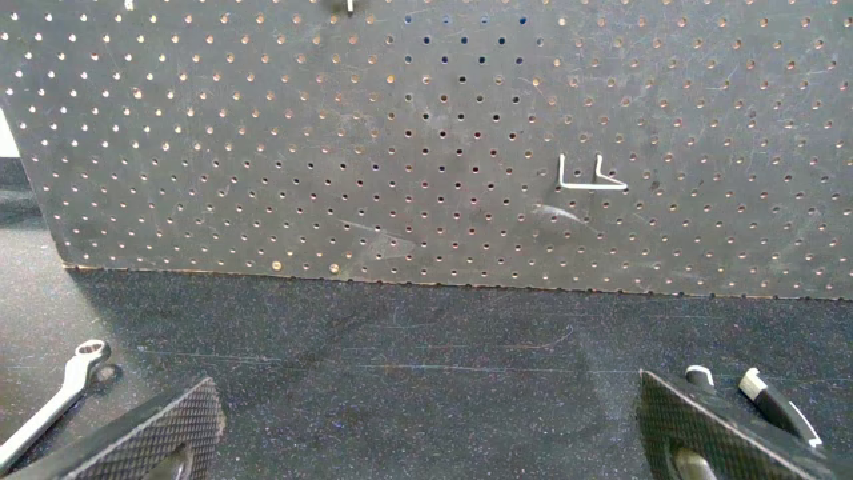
[request] The pegboard at pixel (271, 138) is the goal: which vertical direction on screen gets the wrench at pixel (93, 351) there?
[reply] up
[request] Imagine someone sliding the wrench at pixel (93, 351) over to the pegboard at pixel (271, 138). Right or left, in the image?
[reply] right
[request] If the gripper travels 8 centimetres the way it's pointing, do its fingertips pass the point level with the wrench at pixel (93, 351)?
[reply] no
